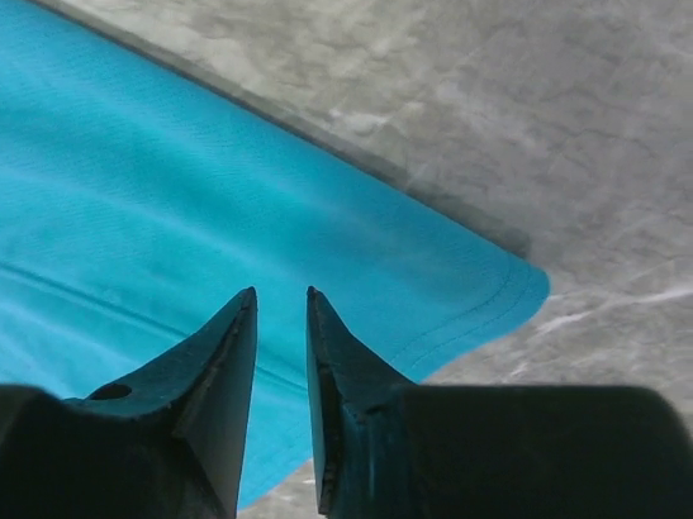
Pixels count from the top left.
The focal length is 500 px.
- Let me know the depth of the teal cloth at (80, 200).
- 17.4 cm
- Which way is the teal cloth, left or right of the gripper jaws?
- Left
